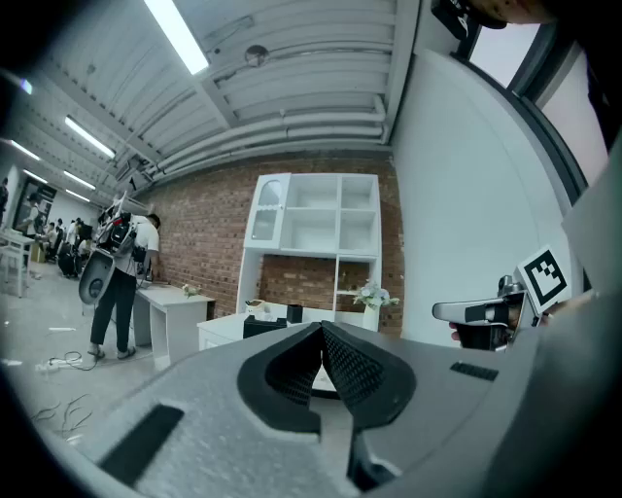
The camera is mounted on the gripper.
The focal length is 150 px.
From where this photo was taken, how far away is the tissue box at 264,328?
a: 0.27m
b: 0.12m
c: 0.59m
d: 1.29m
c
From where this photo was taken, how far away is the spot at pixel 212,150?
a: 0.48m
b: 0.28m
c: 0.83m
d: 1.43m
d
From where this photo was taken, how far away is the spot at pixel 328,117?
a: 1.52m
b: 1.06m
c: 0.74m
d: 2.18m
b
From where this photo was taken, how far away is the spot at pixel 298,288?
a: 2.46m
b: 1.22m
b
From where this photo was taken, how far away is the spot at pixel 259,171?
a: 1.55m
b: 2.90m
a
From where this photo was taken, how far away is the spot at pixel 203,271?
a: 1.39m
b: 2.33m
a
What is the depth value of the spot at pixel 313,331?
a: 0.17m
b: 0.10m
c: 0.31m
b
